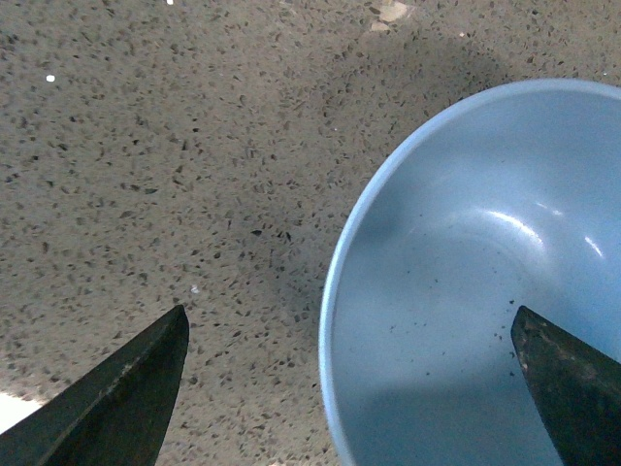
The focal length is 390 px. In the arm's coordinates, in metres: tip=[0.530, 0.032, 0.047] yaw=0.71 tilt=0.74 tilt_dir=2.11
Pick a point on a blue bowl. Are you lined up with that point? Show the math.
Blue bowl: pixel (490, 216)
Where the gripper would land if lowered straight down: (315, 318)
Gap right in the picture ≈ 0.065 m
Gap up in the picture ≈ 0.040 m
Picture right, in the arm's axes = (cos(yaw), sin(yaw)) = (cos(0.71), sin(0.71)) = (0.758, 0.652)
Picture up, in the arm's axes = (-sin(yaw), cos(yaw)) = (-0.652, 0.758)
Move = gap right × picture right + gap up × picture up = 0.065 × (0.758, 0.652) + 0.040 × (-0.652, 0.758) = (0.023, 0.073) m
Goal = tip + move = (0.530, 0.032) + (0.023, 0.073) = (0.553, 0.105) m
Length of the move = √(0.023² + 0.073²) = 0.077 m
Lined up (within 0.02 m)? 0.077 ≥ 0.02, so no
